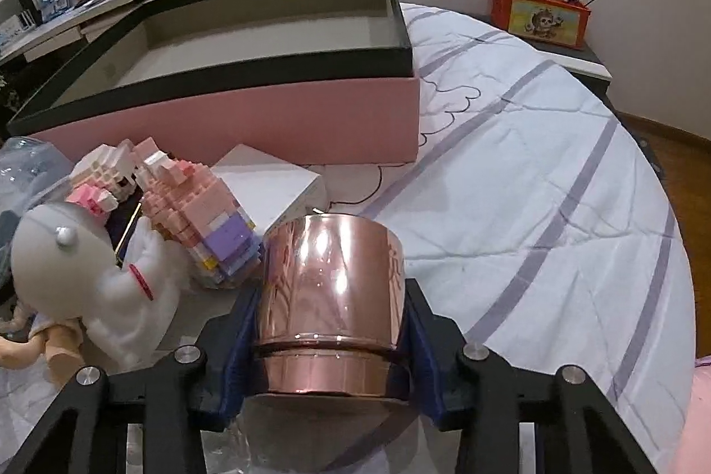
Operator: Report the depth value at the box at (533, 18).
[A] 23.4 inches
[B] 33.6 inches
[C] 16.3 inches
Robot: B
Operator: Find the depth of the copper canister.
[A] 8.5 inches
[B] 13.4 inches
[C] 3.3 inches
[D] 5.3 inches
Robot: C
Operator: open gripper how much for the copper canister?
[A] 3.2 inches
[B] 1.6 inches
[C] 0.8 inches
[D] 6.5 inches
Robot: B
